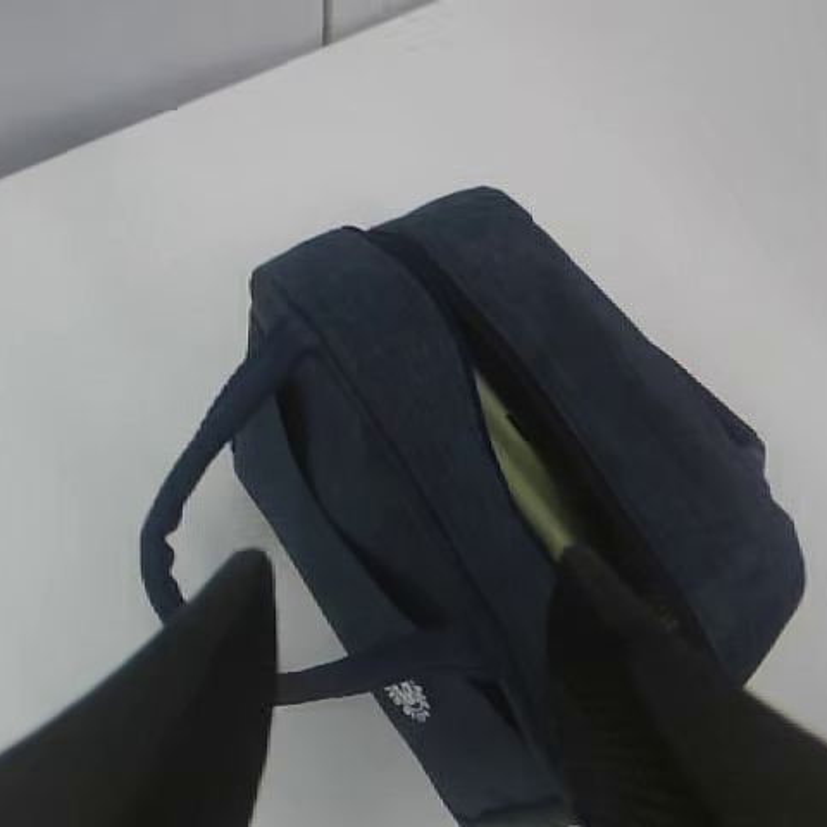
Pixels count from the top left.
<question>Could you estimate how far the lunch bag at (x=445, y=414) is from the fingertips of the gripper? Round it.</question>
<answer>0.15 m from the fingertips.</answer>
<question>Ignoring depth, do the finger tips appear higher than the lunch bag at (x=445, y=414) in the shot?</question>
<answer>No.</answer>
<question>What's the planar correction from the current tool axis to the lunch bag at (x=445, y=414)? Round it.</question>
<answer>It's 0.01 m right and 0.03 m down in the gripper's frame.</answer>
